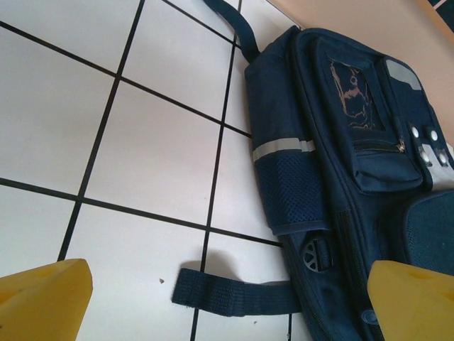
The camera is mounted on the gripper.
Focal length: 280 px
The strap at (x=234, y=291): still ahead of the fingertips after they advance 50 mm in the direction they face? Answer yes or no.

Yes

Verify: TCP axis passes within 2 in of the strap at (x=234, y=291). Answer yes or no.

No

